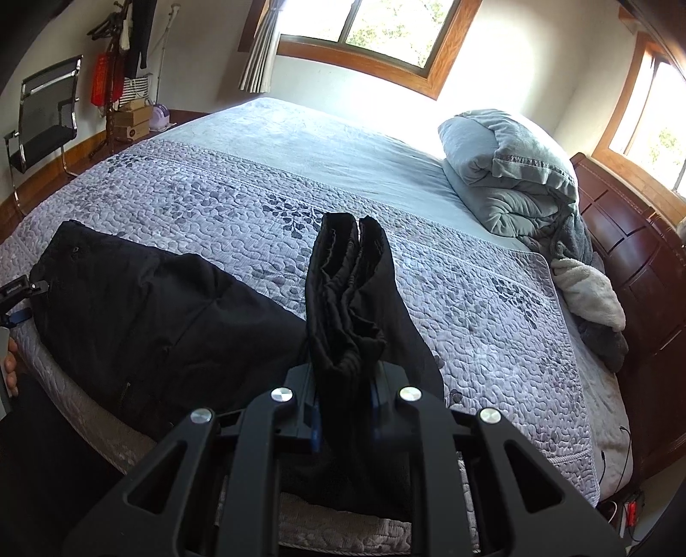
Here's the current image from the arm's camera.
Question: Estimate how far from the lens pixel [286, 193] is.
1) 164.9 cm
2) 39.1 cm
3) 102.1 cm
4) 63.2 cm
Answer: 4

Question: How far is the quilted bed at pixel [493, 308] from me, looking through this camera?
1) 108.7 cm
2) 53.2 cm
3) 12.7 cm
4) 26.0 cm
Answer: 2

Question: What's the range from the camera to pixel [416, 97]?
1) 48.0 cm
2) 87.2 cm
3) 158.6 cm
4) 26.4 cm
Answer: 3

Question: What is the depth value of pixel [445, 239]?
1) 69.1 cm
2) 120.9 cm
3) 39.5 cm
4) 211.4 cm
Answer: 1

